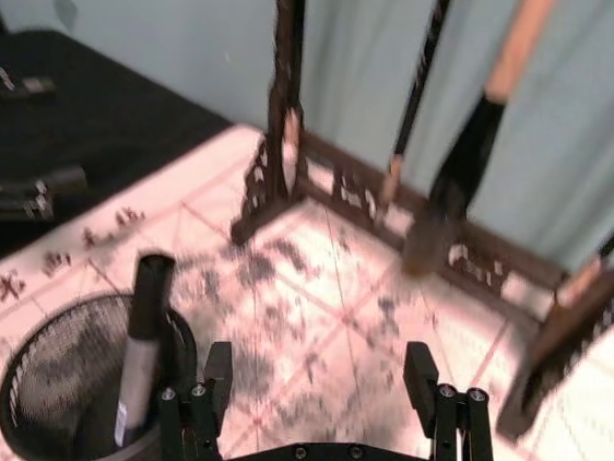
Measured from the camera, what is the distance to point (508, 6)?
0.285 meters

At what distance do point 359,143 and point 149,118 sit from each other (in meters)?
0.281

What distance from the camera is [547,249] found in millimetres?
363

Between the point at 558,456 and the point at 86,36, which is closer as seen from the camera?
the point at 558,456

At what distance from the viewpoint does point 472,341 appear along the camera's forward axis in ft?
1.138

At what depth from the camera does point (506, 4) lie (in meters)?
0.286

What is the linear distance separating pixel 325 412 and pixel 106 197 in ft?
0.976

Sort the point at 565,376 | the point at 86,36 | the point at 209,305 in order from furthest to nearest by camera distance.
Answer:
the point at 86,36
the point at 209,305
the point at 565,376

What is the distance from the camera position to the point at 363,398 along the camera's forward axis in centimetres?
30.7

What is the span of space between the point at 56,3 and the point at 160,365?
0.656 meters

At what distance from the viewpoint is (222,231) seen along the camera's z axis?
40.8 cm

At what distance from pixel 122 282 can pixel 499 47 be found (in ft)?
1.130

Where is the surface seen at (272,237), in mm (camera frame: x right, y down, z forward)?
(-33, 7, 407)

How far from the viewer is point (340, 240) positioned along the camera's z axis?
412 mm

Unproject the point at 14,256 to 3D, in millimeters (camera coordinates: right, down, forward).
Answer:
(-256, 23, 369)

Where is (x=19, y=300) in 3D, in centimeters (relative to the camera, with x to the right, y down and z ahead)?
(-23.1, 5.7, 34.0)

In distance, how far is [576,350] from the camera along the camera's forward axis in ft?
0.849

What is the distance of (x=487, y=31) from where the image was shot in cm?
30.1

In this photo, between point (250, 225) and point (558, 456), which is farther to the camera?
point (250, 225)

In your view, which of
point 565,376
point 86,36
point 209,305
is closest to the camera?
point 565,376

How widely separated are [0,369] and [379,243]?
1.048 feet

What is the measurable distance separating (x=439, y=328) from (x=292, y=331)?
12.0 cm
